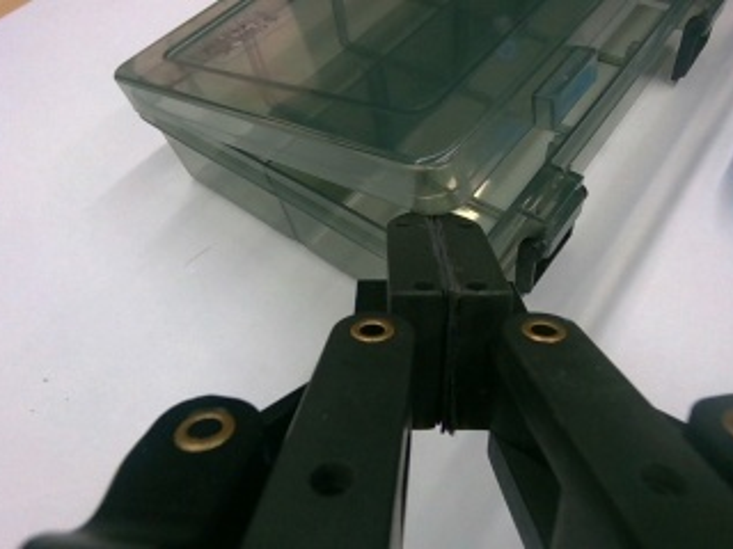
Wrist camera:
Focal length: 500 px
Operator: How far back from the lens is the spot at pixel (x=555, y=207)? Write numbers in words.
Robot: one hundred twenty-eight millimetres
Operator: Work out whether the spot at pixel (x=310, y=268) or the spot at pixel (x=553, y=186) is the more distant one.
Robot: the spot at pixel (x=310, y=268)
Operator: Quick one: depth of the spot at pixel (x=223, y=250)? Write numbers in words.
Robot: one hundred seventy-nine millimetres
